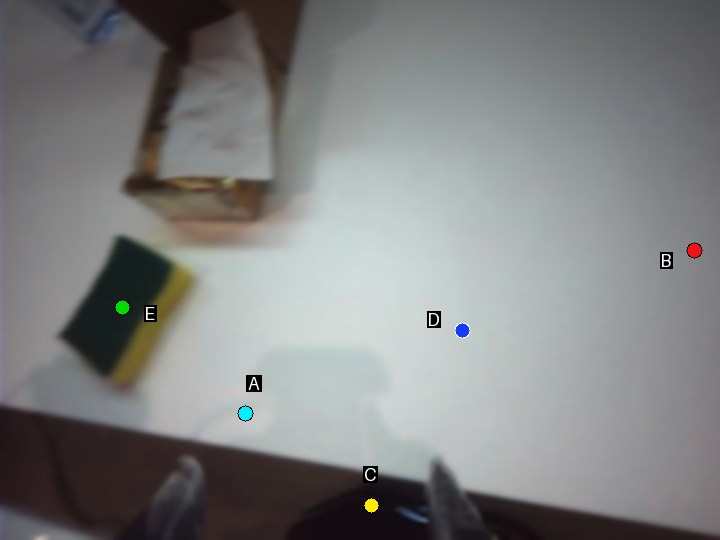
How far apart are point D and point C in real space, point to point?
Roughly 0.824 m.
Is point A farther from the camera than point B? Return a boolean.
True
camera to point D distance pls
Roughly 0.325 m.
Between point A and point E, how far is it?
Roughly 0.135 m.
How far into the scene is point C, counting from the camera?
Roughly 1.024 m.
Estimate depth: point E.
Roughly 0.407 m.
